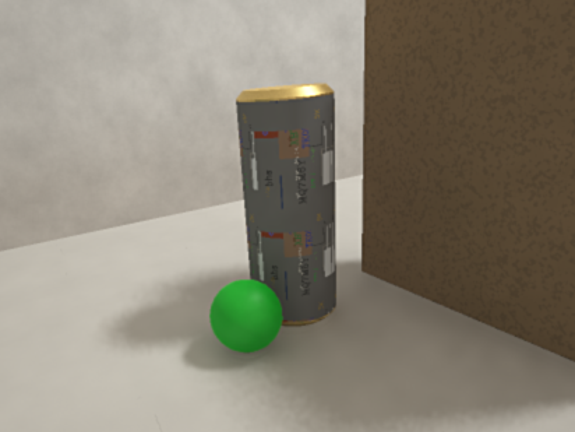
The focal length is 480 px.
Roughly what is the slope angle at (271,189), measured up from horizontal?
90 deg

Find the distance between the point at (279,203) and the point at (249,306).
5.8 cm

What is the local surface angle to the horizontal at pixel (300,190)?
90 deg

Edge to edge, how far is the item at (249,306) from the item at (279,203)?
0.5 cm

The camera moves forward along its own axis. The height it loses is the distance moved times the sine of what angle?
16 deg

